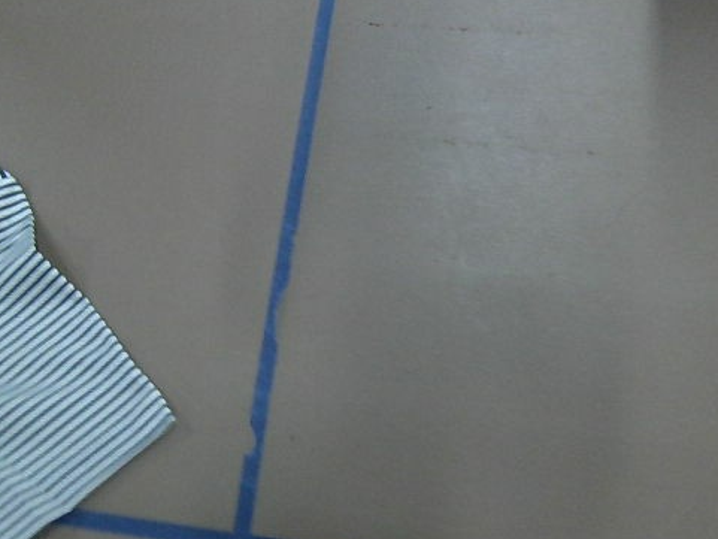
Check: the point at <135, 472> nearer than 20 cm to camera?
No
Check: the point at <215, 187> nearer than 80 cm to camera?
Yes
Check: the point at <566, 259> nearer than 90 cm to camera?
Yes
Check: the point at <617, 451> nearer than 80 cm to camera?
Yes
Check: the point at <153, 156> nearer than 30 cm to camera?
No
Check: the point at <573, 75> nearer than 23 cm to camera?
No
